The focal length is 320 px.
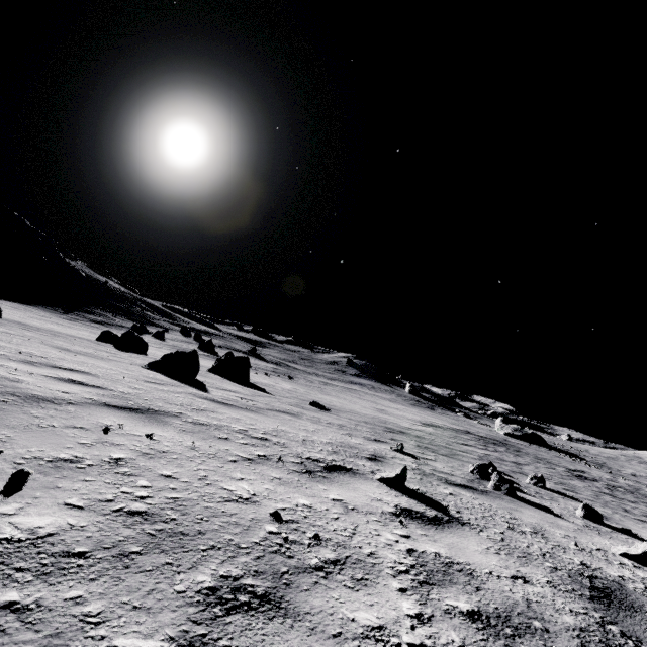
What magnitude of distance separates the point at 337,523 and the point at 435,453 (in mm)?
7046

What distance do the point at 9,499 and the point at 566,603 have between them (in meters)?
2.79

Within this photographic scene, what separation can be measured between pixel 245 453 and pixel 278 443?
35.5 inches

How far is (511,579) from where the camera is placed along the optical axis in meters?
1.89

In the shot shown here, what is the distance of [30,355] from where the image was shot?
196 inches

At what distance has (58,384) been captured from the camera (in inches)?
139

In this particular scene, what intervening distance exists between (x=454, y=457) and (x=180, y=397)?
281 inches

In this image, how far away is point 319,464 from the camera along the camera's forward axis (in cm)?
337

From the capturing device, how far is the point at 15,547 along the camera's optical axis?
1067mm

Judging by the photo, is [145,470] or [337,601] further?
[145,470]

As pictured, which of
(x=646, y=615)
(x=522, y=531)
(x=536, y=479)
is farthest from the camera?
(x=536, y=479)

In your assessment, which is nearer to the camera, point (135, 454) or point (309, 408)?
point (135, 454)

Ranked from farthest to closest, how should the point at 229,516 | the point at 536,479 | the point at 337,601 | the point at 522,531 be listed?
the point at 536,479 > the point at 522,531 > the point at 229,516 > the point at 337,601

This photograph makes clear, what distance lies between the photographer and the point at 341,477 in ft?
10.2

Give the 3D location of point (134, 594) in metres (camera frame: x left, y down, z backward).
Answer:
(0.59, 0.85, -1.01)

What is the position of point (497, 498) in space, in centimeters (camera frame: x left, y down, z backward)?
(-234, 236, -435)

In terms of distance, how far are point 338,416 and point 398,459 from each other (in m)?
5.87

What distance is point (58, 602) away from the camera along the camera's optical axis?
91 centimetres

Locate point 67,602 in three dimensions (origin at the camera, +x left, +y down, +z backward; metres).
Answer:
(0.73, 0.79, -0.92)

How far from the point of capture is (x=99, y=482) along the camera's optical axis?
165cm

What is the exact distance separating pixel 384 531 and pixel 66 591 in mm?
1693

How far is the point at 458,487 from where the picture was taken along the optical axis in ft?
14.2

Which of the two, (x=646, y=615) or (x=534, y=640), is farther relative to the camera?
(x=646, y=615)
